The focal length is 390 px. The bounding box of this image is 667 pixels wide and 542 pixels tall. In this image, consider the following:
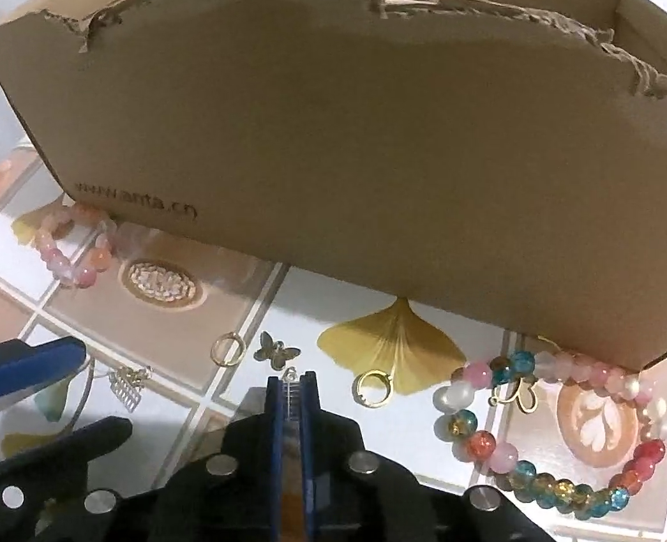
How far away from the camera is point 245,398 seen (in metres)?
0.13

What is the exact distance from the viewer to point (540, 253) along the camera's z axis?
104 millimetres

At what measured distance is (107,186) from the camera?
0.15 metres

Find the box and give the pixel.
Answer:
(388, 159)

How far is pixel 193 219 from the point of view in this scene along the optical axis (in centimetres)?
15.2

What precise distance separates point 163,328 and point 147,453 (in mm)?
50

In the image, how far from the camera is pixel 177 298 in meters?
0.15

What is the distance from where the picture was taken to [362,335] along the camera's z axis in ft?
0.46

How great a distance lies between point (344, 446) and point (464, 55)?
0.292ft

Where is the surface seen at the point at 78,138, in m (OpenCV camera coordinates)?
(-0.101, -0.056, 0.127)

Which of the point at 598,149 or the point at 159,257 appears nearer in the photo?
the point at 598,149

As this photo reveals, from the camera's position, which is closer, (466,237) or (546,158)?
(546,158)

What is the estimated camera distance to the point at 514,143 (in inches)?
3.13

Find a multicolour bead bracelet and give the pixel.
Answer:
(547, 446)

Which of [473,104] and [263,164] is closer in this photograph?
[473,104]

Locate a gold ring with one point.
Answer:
[230, 347]

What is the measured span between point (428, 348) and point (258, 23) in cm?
11.6

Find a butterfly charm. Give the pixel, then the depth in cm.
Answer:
(276, 348), 13.7 cm

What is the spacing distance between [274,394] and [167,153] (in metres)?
0.09

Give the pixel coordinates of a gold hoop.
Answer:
(372, 385)

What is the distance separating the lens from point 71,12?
0.13m

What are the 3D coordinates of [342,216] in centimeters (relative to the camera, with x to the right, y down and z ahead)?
(0.3, -1.7, 12.2)
